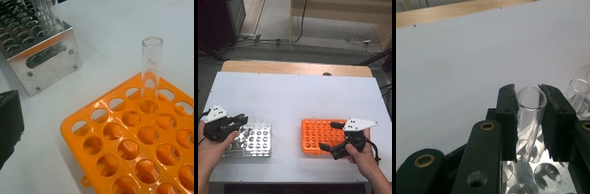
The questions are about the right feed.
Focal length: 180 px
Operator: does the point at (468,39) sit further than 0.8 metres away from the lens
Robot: No
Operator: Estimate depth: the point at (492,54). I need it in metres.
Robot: ~0.314 metres
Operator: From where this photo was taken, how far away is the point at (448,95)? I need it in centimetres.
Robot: ~25.1 centimetres
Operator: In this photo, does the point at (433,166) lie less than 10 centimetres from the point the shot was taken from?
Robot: Yes
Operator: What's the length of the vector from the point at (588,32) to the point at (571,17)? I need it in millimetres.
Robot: ~71 millimetres
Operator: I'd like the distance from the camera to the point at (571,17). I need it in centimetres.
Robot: ~42.4 centimetres
